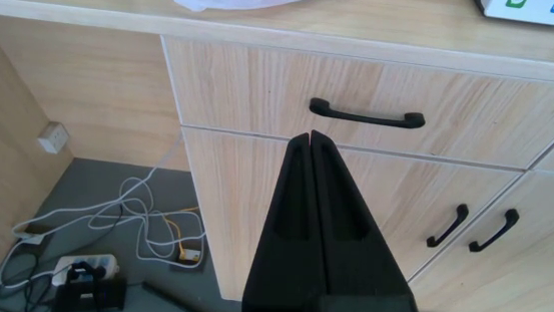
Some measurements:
In the actual world, the spot at (338, 108) is how far from the spot at (76, 121)? In mm, please.
1149 mm
Compared with the spot at (338, 108), is the spot at (44, 247) closer to the camera?
no
Checking: how far is the spot at (129, 23) from the spot at (188, 248)? In mm, please.
953 mm
Which is more close to camera, the spot at (188, 248) or the spot at (135, 170)?
the spot at (188, 248)
The spot at (76, 121) vs the spot at (482, 122): is the first one nearer the camera?
no
Given 200 mm, is the spot at (129, 23) nearer the camera than that?
no
Distance between the spot at (482, 122) and the spot at (135, 170) please
In mm, please.
1268 mm
